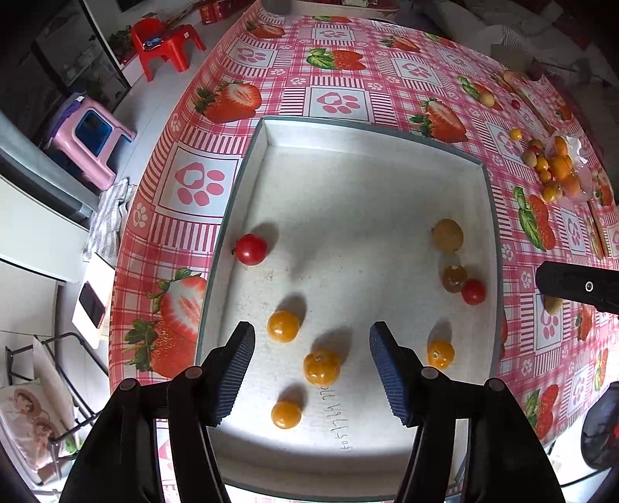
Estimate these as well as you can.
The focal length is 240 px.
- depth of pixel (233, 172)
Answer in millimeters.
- Pixel (233, 172) sits about 197 mm away.
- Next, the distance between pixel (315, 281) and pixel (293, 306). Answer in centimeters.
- ~2.4 cm
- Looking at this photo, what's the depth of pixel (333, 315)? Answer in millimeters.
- Approximately 165 mm.
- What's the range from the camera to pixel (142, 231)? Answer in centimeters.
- About 14.5 cm.
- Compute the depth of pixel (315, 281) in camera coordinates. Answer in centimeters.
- The depth is 17.1 cm.
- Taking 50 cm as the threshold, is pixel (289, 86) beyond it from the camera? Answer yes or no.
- No
